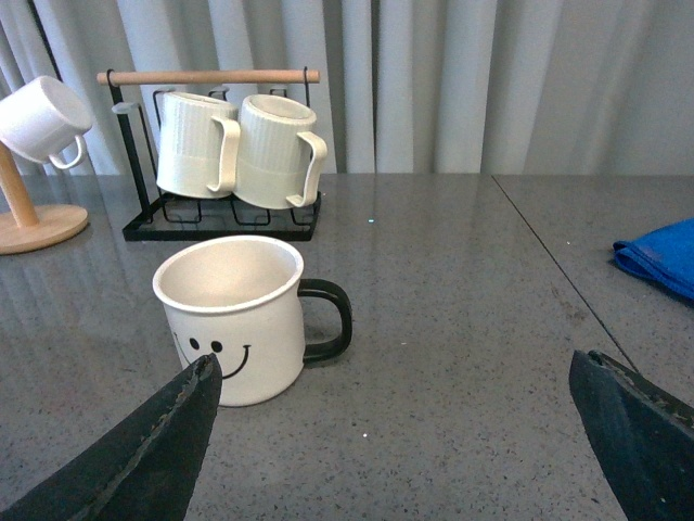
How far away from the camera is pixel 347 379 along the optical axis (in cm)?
31.3

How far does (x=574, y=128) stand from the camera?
0.706 m

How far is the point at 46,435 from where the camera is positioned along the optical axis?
27.0cm

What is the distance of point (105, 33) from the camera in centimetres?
64.9

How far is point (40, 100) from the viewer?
1.471 feet

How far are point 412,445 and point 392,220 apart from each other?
0.334m

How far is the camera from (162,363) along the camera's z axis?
0.326 metres

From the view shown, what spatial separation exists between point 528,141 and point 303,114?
0.437 meters

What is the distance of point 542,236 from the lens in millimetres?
507

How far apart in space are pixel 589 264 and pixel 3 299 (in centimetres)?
58.5

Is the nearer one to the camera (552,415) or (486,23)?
(552,415)

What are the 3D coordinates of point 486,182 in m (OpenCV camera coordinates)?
(0.216, -0.129, 0.672)

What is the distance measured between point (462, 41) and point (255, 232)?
1.384 feet

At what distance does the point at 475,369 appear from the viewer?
31.8 centimetres

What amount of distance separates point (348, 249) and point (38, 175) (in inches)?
23.98

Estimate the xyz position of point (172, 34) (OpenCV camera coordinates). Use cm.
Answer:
(-25.9, -34.4, 63.6)

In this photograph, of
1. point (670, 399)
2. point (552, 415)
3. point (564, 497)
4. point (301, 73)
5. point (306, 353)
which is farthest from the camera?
point (301, 73)

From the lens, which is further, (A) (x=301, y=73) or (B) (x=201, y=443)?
(A) (x=301, y=73)

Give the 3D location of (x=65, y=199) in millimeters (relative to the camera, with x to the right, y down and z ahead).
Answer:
(-422, -100, 641)

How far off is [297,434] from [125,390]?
0.130 meters

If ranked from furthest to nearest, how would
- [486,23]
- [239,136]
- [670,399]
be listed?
1. [486,23]
2. [239,136]
3. [670,399]

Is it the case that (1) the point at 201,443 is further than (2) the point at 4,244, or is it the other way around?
(2) the point at 4,244

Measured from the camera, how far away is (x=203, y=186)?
45.6 cm
